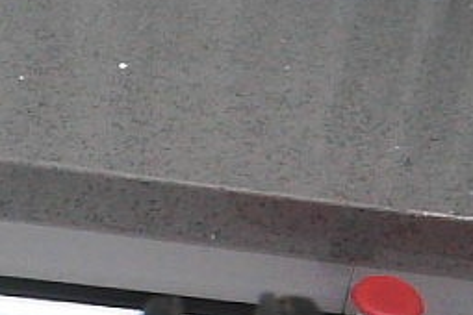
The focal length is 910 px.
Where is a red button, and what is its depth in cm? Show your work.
Position in the image: (386, 301)
Edges: (353, 302), (423, 302)
Apparent size = 423 - 353 = 70 px
Physical size: about 3.8 cm
Depth = focal length * physical size / apparent size = 910 * 3.8 / 70 = 49.4 cm
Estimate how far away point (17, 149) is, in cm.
53.4
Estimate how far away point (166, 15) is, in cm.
76.9
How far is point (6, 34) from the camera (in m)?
0.68
